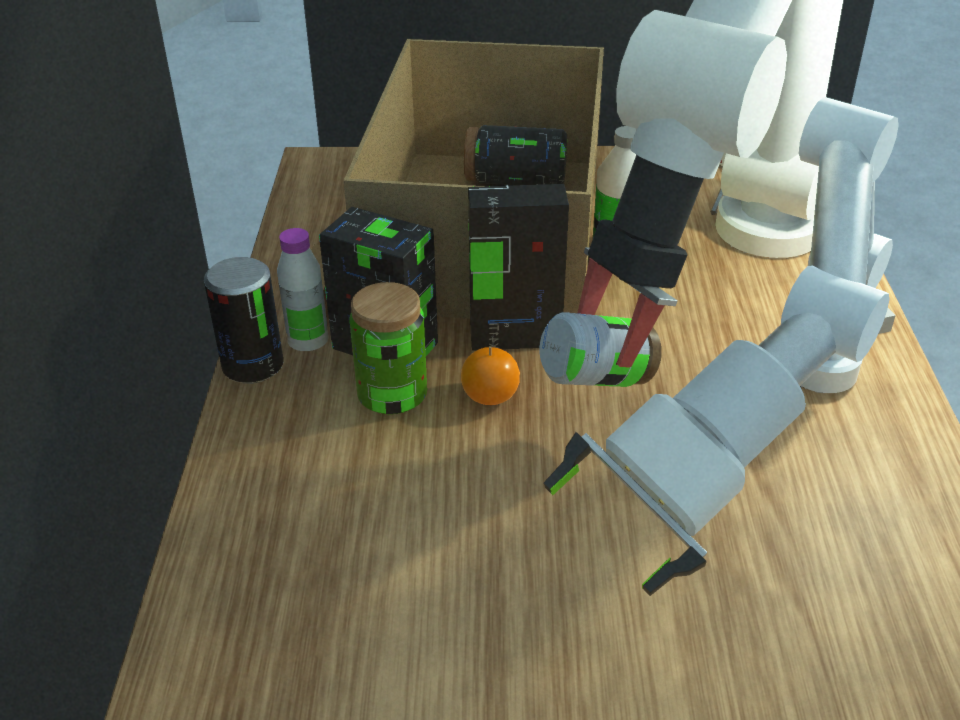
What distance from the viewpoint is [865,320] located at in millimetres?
784

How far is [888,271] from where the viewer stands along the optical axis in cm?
275.4

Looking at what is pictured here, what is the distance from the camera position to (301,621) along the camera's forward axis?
89.8 cm

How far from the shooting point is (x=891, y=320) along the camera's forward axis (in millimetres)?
1192

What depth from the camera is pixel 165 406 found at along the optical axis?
147.6 centimetres

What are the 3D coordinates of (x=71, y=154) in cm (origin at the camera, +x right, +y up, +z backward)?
(-43.5, 21.9, -114.6)

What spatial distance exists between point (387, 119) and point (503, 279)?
31.6cm

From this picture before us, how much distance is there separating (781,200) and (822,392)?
27.6 cm

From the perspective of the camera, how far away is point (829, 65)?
119.3cm

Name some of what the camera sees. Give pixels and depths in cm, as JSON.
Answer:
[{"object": "bottle", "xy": [301, 292], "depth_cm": 113.3}]

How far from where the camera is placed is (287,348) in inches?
46.69

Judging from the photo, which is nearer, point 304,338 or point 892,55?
point 304,338

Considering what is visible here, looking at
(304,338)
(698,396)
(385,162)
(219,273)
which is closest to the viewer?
(698,396)

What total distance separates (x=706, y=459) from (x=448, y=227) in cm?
48.3

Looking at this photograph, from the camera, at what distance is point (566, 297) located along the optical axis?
119.1 cm

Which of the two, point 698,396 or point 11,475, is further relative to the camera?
point 11,475

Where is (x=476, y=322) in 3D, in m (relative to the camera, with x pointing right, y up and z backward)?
(-0.004, 0.040, -1.156)

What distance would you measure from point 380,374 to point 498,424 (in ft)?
0.427
